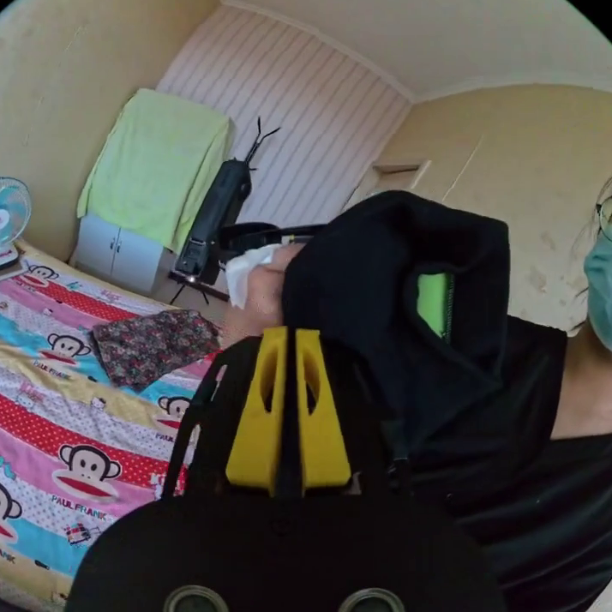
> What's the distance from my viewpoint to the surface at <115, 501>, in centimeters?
I'd say 35.0 cm.
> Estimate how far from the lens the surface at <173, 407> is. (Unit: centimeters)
71.7 cm.
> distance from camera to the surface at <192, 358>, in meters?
The surface at <192, 358> sits about 0.926 m away.
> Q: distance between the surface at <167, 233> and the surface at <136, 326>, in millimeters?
The distance is about 1102 mm.
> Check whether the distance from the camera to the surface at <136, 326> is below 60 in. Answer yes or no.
Yes.
